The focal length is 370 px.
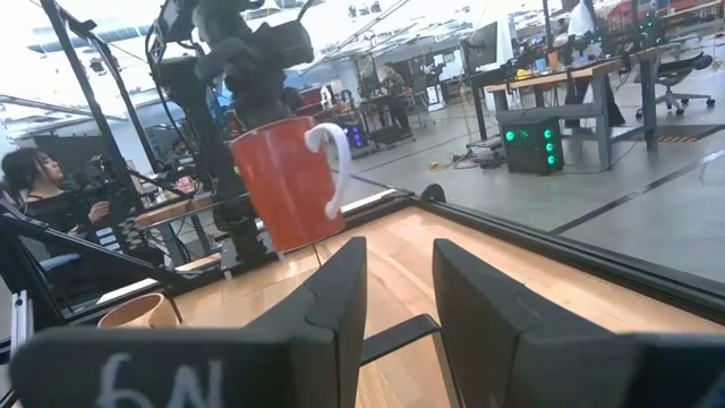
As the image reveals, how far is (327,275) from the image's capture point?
81 mm

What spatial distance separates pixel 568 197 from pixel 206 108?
8.797ft

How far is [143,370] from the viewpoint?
3.5cm

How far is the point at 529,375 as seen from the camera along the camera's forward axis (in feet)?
0.18

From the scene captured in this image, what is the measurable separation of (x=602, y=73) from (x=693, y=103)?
1.88 m

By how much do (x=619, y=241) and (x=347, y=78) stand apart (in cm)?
384.3

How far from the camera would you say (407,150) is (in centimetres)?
478.9

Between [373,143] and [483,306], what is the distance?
16.649 ft

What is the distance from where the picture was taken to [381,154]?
4947 mm

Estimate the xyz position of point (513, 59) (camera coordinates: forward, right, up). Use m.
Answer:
(3.405, 1.409, 1.340)

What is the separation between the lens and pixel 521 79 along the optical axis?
3073 millimetres

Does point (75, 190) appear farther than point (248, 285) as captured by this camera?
Yes

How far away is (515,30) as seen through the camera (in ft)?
11.11

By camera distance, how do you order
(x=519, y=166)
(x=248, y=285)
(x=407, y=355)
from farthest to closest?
(x=519, y=166), (x=248, y=285), (x=407, y=355)

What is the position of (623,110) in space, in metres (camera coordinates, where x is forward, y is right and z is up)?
(3.353, 2.405, 0.855)

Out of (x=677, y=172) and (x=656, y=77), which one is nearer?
(x=677, y=172)

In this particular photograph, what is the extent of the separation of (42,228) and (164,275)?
20.8 cm

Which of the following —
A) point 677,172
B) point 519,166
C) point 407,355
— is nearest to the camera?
point 407,355

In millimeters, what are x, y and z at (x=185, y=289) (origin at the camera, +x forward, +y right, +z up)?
(720, -349, -169)

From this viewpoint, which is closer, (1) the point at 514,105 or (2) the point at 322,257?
(2) the point at 322,257

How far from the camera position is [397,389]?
343 mm

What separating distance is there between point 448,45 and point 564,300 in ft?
16.00

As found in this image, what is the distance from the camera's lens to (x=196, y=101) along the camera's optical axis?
0.68 m
